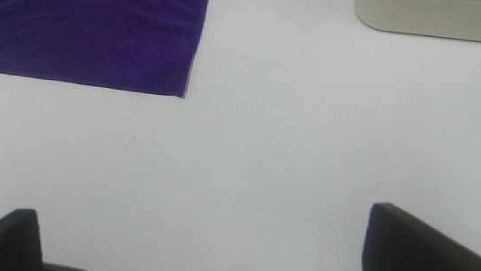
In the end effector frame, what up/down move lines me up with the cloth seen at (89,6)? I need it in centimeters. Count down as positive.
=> -2.0
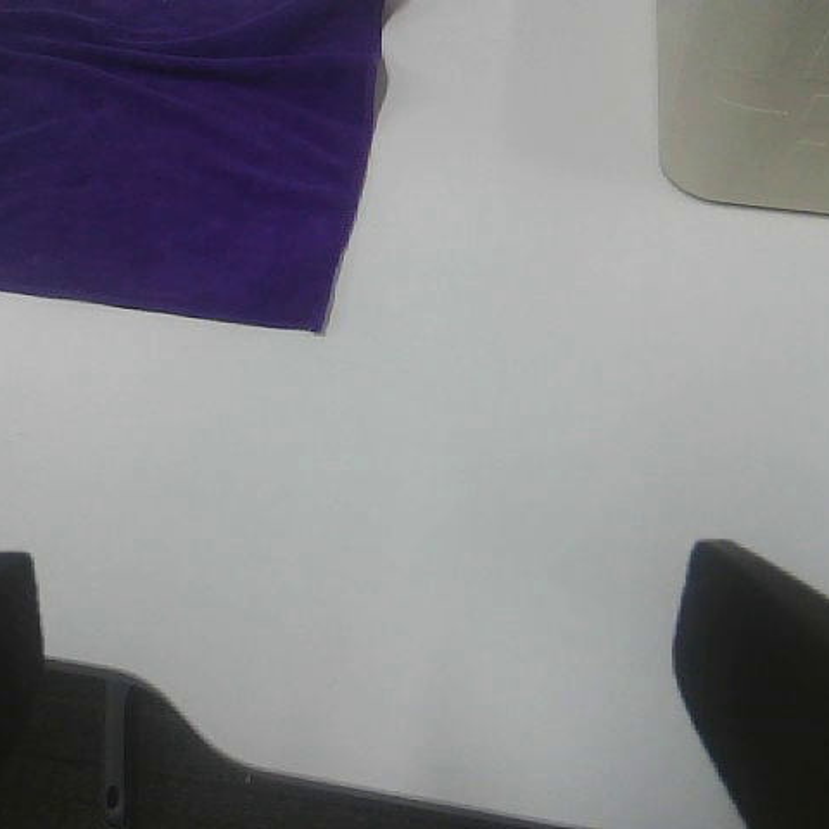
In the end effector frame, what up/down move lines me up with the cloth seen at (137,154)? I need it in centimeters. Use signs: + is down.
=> -2.0
